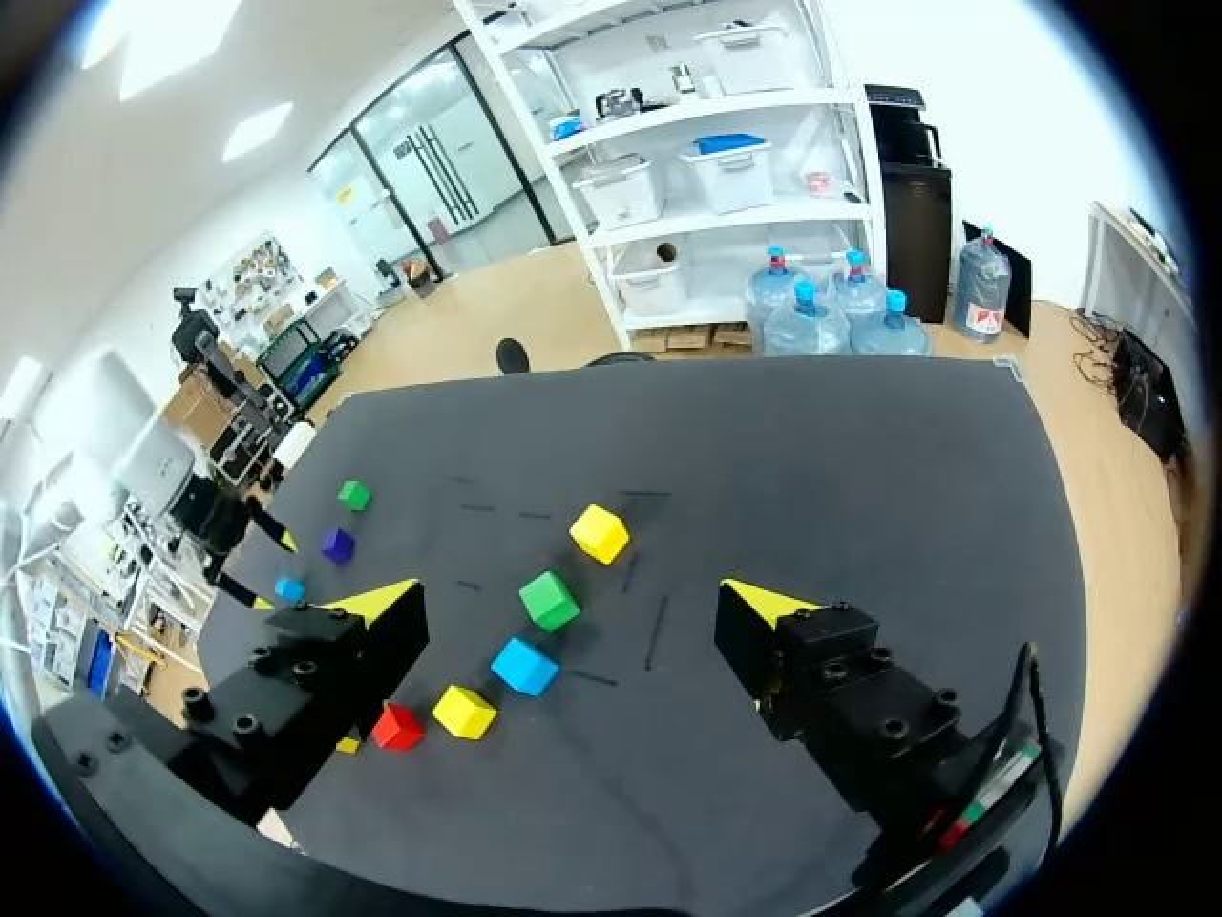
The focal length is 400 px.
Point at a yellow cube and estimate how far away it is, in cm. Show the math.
Location: (600, 533)
Edge pixels: (579, 516), (621, 550)
Apparent size = sqrt((621 - 579)^2 + (550 - 516)^2) = 54 px
Physical size ≈ 4.2 cm
Distance = focal length * physical size / apparent size = 400 * 4.2 / 54 = 31.1 cm
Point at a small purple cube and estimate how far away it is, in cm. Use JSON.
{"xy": [337, 543], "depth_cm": 42.2}
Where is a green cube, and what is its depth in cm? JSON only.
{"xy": [548, 602], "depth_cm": 27.4}
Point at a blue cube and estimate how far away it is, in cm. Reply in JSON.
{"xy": [520, 663], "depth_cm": 24.6}
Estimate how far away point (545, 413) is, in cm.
47.5
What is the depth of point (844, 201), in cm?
97.2
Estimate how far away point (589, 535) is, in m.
0.30
